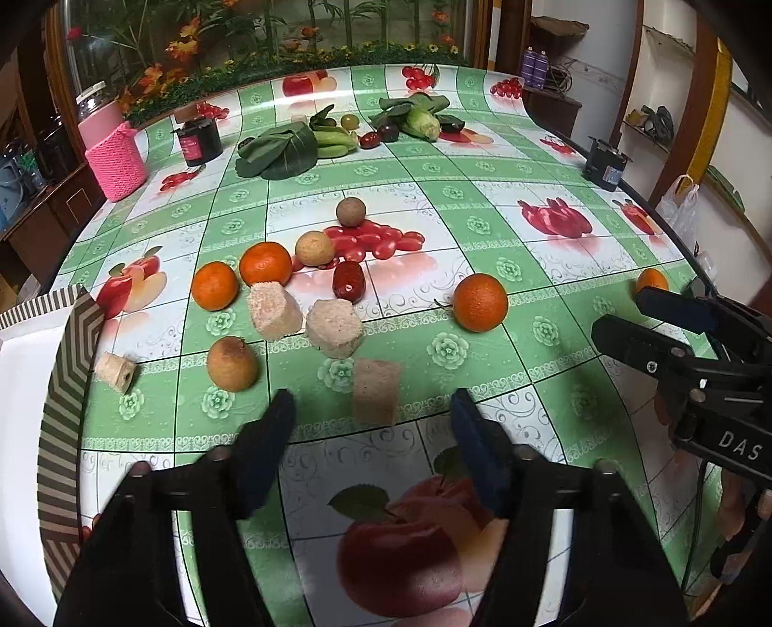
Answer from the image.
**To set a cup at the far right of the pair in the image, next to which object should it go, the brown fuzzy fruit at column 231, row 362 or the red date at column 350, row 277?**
The red date

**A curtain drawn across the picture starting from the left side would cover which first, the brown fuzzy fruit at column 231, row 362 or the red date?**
The brown fuzzy fruit

